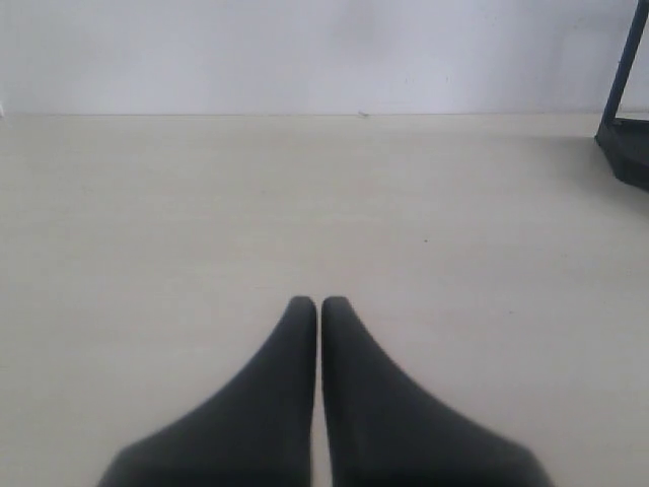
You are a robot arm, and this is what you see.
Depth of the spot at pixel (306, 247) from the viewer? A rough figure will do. 44 cm
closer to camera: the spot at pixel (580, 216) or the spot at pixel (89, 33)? The spot at pixel (580, 216)
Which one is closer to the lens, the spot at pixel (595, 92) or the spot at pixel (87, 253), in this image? The spot at pixel (87, 253)
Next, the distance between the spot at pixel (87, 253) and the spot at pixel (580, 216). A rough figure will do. 45 cm
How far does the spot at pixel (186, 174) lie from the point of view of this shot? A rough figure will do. 56 cm
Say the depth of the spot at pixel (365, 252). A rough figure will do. 43 cm
